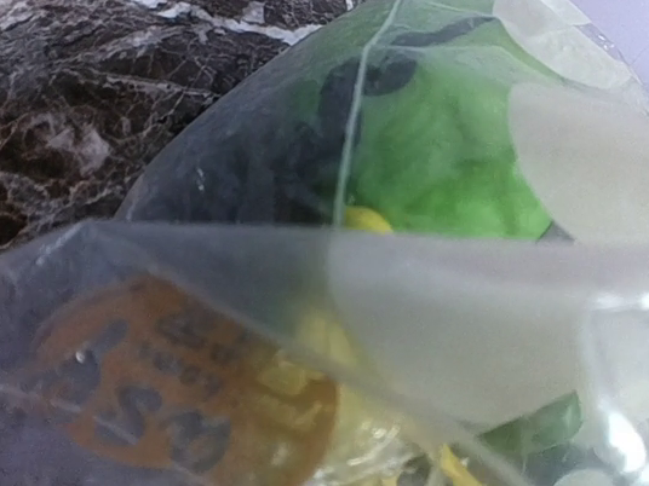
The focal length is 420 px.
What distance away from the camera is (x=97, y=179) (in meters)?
0.080

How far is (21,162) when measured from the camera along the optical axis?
67 mm

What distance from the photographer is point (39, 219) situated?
7.0cm

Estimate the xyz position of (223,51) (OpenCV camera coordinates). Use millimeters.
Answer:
(-30, -56, 111)

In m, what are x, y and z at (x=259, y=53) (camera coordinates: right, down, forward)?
(-0.020, -0.060, 0.122)

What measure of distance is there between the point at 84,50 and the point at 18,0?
0.86 inches

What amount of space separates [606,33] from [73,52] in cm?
61.3

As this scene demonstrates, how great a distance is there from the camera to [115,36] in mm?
85

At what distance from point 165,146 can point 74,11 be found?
4.3cm

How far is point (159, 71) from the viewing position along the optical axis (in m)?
0.094

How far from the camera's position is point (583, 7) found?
0.432 m

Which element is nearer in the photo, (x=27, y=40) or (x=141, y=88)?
(x=27, y=40)

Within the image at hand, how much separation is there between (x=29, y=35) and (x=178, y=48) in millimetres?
41

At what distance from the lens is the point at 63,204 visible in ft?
0.242

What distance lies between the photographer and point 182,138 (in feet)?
0.316

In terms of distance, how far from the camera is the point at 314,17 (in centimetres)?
14.6

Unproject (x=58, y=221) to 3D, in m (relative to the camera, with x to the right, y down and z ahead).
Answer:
(-0.054, -0.004, 0.073)

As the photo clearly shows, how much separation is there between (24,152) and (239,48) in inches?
2.83
